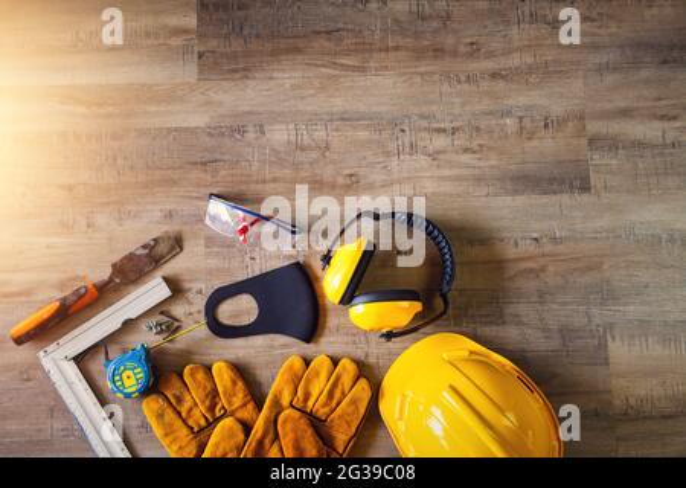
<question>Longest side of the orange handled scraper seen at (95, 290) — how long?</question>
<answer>0.276 metres</answer>
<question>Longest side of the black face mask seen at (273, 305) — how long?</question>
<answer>0.159 metres</answer>
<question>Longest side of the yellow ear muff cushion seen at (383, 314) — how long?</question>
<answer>0.095 metres</answer>
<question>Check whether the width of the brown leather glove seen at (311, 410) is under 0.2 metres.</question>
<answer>yes</answer>
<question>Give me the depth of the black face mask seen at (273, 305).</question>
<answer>1.150 metres</answer>
